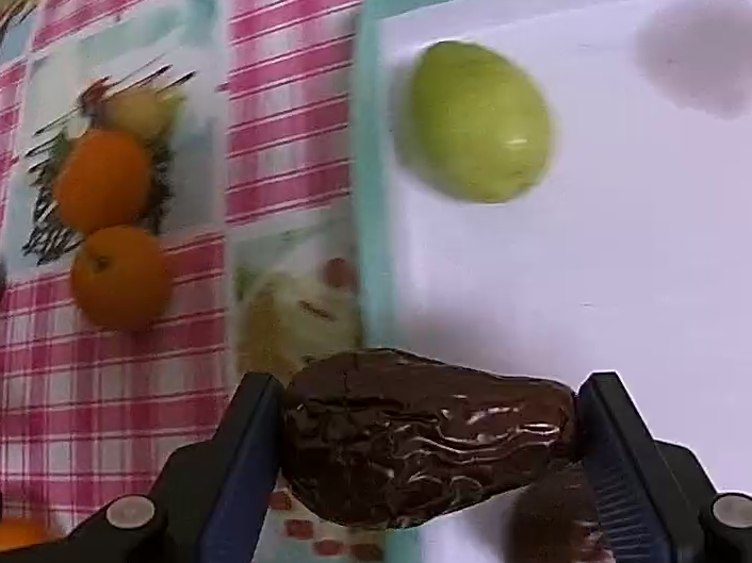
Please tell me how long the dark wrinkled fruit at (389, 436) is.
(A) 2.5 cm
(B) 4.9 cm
B
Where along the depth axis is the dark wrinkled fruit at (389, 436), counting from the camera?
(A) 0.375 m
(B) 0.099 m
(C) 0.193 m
B
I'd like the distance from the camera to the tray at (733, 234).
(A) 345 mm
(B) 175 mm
B
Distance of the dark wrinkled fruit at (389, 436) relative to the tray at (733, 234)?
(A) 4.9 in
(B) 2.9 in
A
